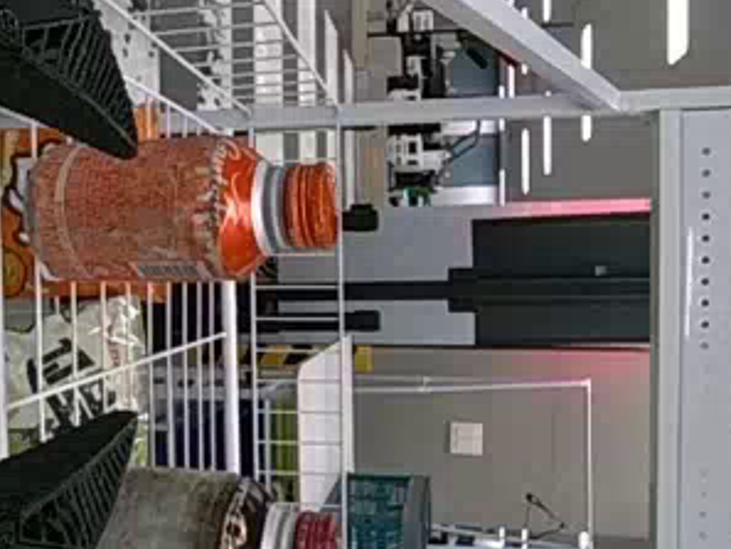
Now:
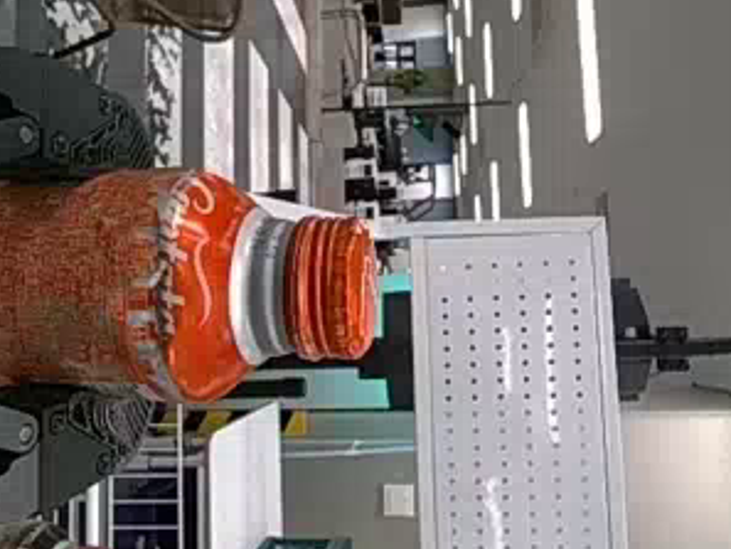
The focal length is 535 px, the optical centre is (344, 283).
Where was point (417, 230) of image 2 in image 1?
[670, 98]
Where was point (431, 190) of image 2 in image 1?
[476, 125]
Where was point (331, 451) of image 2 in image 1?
[400, 388]
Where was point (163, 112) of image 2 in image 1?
[214, 26]
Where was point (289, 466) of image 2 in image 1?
[360, 400]
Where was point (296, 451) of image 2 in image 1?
[365, 386]
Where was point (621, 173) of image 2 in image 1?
hidden
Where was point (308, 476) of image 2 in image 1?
[373, 412]
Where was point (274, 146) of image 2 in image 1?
[321, 73]
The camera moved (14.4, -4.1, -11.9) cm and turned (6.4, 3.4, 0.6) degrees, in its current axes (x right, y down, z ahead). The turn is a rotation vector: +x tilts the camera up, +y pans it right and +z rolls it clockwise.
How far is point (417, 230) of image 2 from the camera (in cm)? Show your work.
Same point in image 1: (670, 98)
Lens distortion: small
Corrected for the turn = (670, 98) rotated by (-6.4, -3.4, -0.6) degrees = (617, 165)
Parallax in x = 617 - 417 = 200 px
Pixels from centre = 617 - 344 = 273 px
Depth = (focal length * move right - pixels from centre * move ahead) / parallax = (535 * 14.4 - 273 * (-11.9)) / 200 = (7704 - (-3248.7)) / 200 = 10952.7 / 200 = 54.8 cm
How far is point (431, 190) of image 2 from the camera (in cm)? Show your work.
Same point in image 1: (476, 125)
Lens distortion: small
Corrected for the turn = (476, 125) rotated by (-6.4, -3.4, -0.6) degrees = (438, 189)
Parallax in x = 438 - 431 = 7 px, too small to triangulate
Depth: about 849.3 cm
